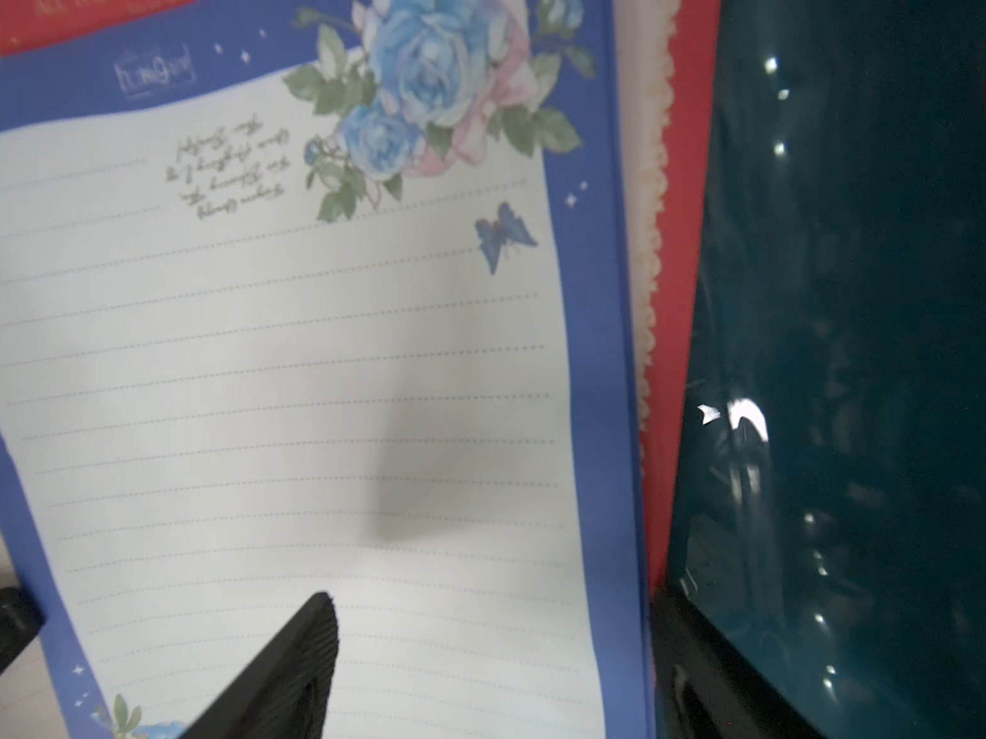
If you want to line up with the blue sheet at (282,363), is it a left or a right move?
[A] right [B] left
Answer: B
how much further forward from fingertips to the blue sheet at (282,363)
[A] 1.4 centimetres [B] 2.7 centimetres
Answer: B
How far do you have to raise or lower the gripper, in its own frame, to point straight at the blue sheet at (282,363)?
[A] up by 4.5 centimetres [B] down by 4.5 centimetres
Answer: A
